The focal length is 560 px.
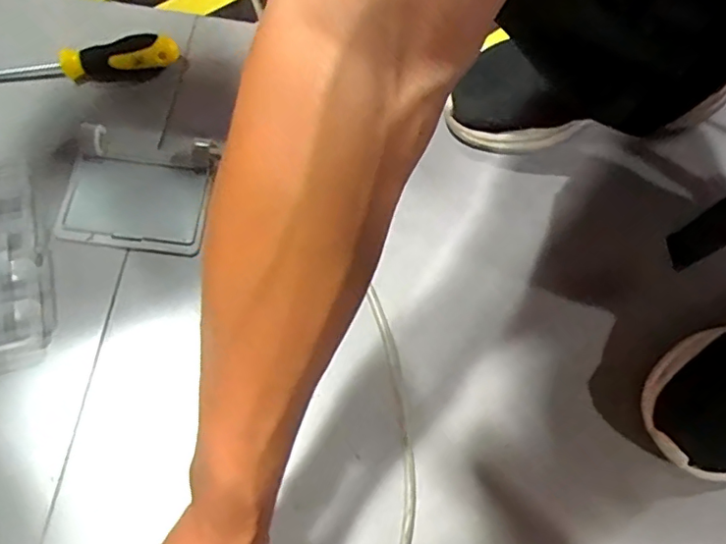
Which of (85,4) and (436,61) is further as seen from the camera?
(85,4)

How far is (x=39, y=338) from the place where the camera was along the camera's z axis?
41.9cm

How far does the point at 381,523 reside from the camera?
0.408 m

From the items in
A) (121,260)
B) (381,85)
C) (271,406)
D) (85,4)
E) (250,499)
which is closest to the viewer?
(381,85)

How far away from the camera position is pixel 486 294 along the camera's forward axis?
0.468 metres

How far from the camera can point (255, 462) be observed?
0.238 m

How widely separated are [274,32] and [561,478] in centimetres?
38.4

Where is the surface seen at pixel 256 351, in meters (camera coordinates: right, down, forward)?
(-0.039, 0.029, 0.204)

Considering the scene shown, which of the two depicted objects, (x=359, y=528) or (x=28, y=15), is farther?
(x=28, y=15)

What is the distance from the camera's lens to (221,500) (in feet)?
0.810

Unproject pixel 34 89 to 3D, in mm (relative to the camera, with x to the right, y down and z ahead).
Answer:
(-299, -166, 494)

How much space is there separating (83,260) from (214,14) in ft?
0.877

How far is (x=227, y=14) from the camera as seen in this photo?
533 mm

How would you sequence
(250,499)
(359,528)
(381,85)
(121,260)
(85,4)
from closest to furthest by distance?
(381,85), (250,499), (359,528), (121,260), (85,4)

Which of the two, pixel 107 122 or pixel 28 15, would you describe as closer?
pixel 107 122

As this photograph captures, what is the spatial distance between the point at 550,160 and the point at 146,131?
1.202ft

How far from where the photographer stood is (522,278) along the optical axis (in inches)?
18.80

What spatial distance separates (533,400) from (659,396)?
0.089 metres

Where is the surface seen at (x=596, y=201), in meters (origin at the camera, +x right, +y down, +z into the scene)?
(0.206, -0.062, 0.504)

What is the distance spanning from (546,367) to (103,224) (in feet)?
1.238

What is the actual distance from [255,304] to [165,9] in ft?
1.462

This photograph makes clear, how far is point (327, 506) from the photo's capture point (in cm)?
40.3

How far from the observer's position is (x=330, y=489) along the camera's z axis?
1.329 ft
